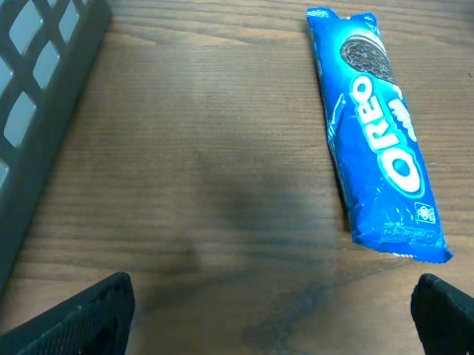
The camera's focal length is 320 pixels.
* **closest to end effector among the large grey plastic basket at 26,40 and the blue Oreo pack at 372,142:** blue Oreo pack
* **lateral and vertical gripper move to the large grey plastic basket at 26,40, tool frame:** left by 11.2 cm, up by 6.5 cm
